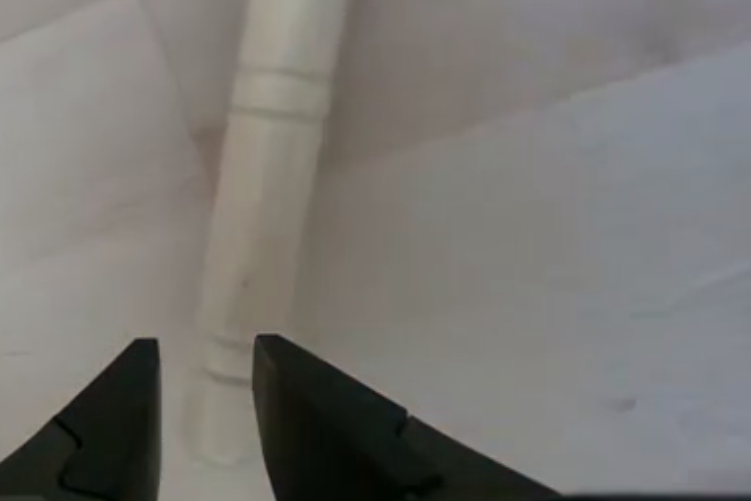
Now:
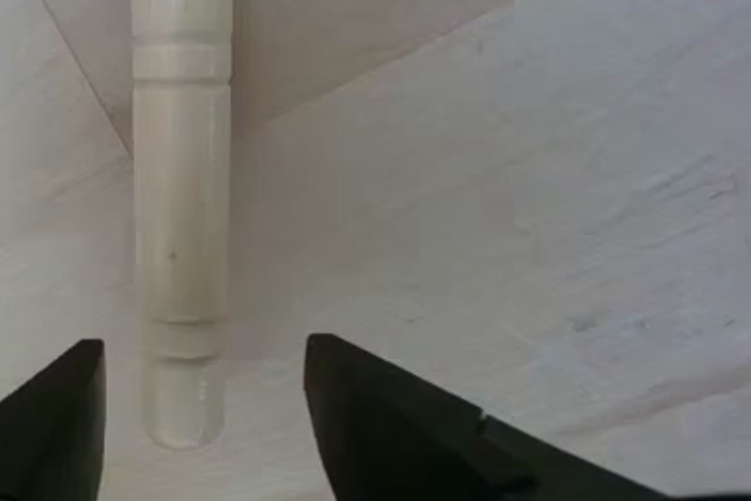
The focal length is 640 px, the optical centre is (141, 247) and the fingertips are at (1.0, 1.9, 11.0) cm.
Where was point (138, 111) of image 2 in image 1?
[232, 136]
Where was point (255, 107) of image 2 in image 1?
[342, 148]
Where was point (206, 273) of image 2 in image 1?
[269, 299]
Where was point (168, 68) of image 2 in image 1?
[268, 99]
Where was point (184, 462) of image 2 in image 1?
[222, 479]
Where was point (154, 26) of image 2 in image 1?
[262, 58]
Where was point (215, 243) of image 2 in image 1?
[282, 273]
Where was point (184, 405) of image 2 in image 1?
[226, 423]
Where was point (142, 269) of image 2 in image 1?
[208, 286]
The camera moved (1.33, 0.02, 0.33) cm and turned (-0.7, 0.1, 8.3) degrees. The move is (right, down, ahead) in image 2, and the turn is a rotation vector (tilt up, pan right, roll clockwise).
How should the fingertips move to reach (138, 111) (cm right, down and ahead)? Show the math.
Match in image 1: (232, 136)
Lens distortion: small
Corrected for the turn = (232, 136) rotated by (0.7, -0.1, -8.3) degrees = (213, 116)
Disparity in x = 213 − 138 = 75 px
Pixels from centre = 213 − 141 = 72 px
Depth = (focal length × move right − pixels from centre × move ahead) ÷ disparity = (640 × 1.33 − 72 × 0.33) ÷ 75 = (851.2 − 23.76) ÷ 75 = 827.44 ÷ 75 = 11.0 cm
Right of the camera = (x − centre x) × depth ÷ focal length = (138 − 141) × 11.0 ÷ 640 = -0.1 cm
Down from the camera = (y − centre y) × depth ÷ focal length = (111 − 247) × 11.0 ÷ 640 = -2.3 cm
Offset = (right, down, depth) − fingertips = (-0.1, -2.3, 11.0) − (1.0, 1.9, 11.0) = (-1.1, -4.2, 0.0) cm
Would the fingertips close on that exact spot? no
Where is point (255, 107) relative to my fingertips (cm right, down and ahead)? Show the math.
Match in image 1: (342, 148)
Lens distortion: small
Corrected for the turn = (342, 148) rotated by (0.7, -0.1, -8.3) degrees = (324, 112)
Disparity in x = 324 − 255 = 69 px
Pixels from centre = 324 − 141 = 183 px
Depth = (focal length × move right − pixels from centre × move ahead) ÷ disparity = (640 × 1.33 − 183 × 0.33) ÷ 69 = (851.2 − 60.39) ÷ 69 = 790.81 ÷ 69 = 11.5 cm
Right of the camera = (x − centre x) × depth ÷ focal length = (255 − 141) × 11.5 ÷ 640 = 2.0 cm
Down from the camera = (y − centre y) × depth ÷ focal length = (107 − 247) × 11.5 ÷ 640 = -2.5 cm
Offset = (right, down, depth) − fingertips = (2.0, -2.5, 11.5) − (1.0, 1.9, 11.0) = (1.0, -4.4, 0.5) cm
Would the fingertips close on that exact spot? no
